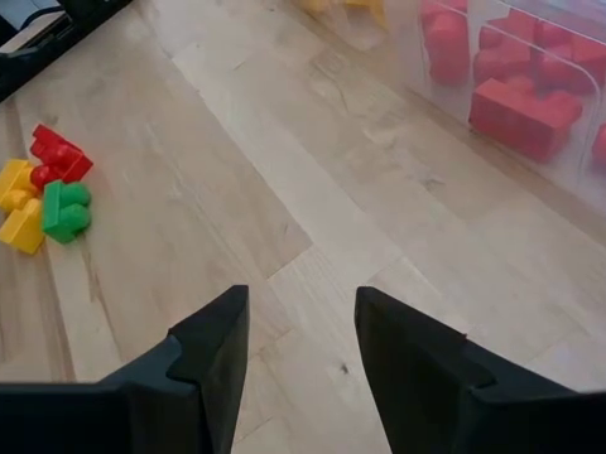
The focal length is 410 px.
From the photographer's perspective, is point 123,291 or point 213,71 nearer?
point 123,291

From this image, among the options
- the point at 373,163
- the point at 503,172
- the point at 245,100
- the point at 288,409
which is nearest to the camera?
the point at 288,409

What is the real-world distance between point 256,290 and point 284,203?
3.21 inches

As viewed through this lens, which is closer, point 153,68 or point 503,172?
point 503,172

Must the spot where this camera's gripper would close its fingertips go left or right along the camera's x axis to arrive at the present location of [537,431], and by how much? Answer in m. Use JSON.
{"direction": "right", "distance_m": 0.026}

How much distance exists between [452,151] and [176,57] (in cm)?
38.0

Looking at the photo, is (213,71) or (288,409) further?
(213,71)

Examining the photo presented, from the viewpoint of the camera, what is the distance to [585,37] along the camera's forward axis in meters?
0.175

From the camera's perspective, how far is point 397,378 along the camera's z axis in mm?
82

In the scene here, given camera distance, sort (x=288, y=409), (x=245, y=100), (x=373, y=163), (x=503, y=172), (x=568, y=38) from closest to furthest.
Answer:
(x=568, y=38) < (x=288, y=409) < (x=503, y=172) < (x=373, y=163) < (x=245, y=100)

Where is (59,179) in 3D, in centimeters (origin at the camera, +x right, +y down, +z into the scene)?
(-27.4, -5.3, 43.5)

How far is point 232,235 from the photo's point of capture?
35.9 centimetres

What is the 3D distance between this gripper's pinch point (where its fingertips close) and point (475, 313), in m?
0.200

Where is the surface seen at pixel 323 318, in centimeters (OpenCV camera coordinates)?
(1.5, 6.7, 30.0)

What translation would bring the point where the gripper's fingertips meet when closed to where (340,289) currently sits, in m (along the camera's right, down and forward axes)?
(0.026, 0.027, 0.197)

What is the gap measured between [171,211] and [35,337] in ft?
0.592

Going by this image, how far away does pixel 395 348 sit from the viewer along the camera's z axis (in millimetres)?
83

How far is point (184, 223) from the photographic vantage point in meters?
0.383

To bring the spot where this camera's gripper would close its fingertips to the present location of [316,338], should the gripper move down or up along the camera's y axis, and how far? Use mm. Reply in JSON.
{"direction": "down", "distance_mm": 61}

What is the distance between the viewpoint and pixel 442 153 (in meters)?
0.337

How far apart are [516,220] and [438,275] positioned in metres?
0.066

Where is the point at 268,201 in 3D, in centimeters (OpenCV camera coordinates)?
(-3.2, -2.3, 36.6)

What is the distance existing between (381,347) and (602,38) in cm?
16.4

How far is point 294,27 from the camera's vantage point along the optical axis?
0.473 m

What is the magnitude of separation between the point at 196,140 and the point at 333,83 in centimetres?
15.6

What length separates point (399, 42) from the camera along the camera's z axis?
1.106ft

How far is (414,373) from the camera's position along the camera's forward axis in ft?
0.248
